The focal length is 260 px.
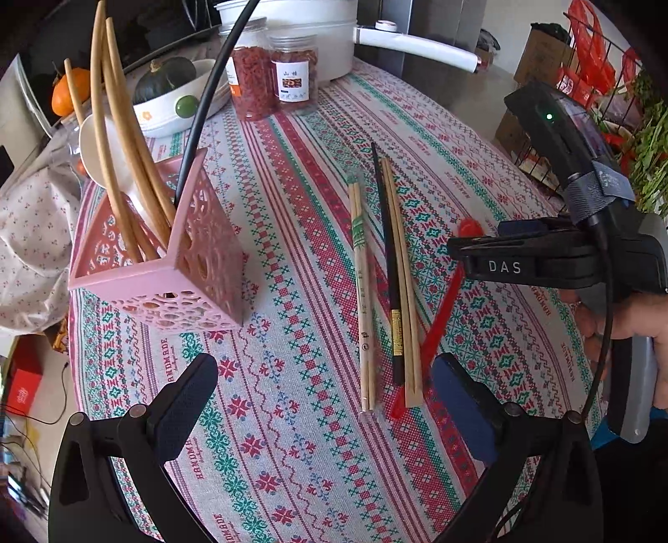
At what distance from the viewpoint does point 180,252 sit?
92 mm

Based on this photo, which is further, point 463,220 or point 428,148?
point 428,148

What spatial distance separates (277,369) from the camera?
0.539 feet

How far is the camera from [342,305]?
18.3 cm

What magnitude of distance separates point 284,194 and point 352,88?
0.886 feet

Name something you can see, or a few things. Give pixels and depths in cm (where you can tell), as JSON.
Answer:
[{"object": "red plastic spoon", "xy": [442, 308], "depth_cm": 18.0}, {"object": "long handle", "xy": [413, 46]}, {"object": "wire rack", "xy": [617, 104]}, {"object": "white spoon", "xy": [93, 150]}, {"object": "dark squash", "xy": [164, 80]}, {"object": "pink perforated utensil holder", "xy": [167, 267], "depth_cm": 8.4}]

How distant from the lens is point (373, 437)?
143 millimetres

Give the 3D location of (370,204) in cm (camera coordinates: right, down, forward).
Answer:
(4.0, -7.0, 22.4)

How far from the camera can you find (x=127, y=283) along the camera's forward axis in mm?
90

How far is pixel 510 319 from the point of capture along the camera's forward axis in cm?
17.2

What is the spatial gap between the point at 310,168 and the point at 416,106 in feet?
0.76

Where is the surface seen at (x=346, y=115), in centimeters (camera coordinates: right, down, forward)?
(2.7, -22.5, 29.4)

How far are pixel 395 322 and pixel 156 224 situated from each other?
0.538ft

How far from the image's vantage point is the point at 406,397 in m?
0.15

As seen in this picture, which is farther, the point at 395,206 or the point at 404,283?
the point at 395,206

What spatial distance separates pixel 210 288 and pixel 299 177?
0.16 meters

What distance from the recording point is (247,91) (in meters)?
0.25

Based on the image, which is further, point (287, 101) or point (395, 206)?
point (287, 101)
